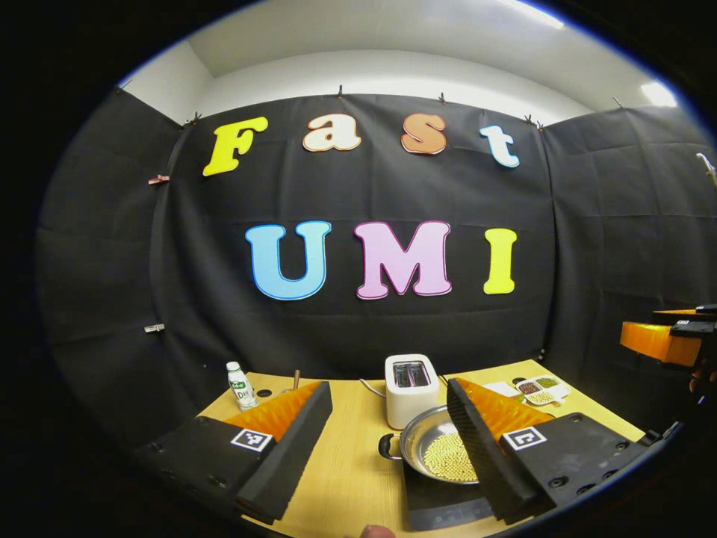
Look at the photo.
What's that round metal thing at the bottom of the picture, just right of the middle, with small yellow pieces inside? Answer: A metal pan
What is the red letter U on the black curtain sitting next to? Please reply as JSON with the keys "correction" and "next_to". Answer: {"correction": "The letter U is blue, not red", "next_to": "a pinkish-purple letter M"}
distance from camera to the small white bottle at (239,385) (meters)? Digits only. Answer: 0.523
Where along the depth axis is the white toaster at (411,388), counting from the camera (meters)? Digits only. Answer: 0.467
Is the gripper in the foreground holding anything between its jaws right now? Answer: No, it's not holding anything
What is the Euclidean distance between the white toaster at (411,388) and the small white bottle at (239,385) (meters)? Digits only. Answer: 0.449
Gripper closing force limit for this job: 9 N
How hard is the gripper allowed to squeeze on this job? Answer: Up to 9 N
